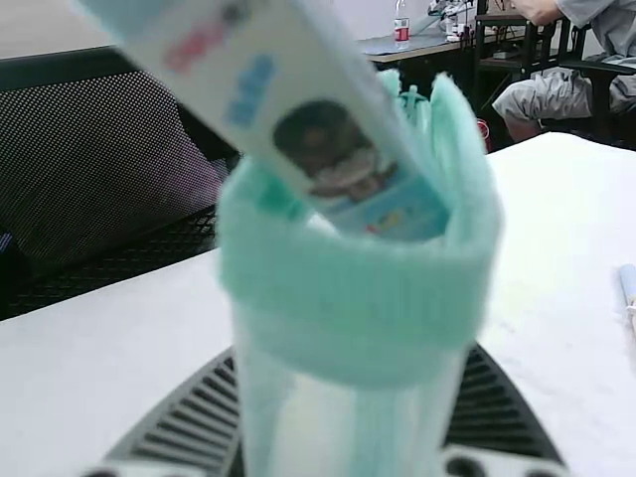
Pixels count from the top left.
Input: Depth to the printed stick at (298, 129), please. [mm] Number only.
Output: 97
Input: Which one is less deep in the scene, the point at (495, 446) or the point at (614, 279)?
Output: point at (495, 446)
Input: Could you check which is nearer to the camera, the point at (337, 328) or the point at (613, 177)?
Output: point at (337, 328)
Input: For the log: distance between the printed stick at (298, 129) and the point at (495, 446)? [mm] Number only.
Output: 86
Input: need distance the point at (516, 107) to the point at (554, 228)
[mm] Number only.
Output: 1474
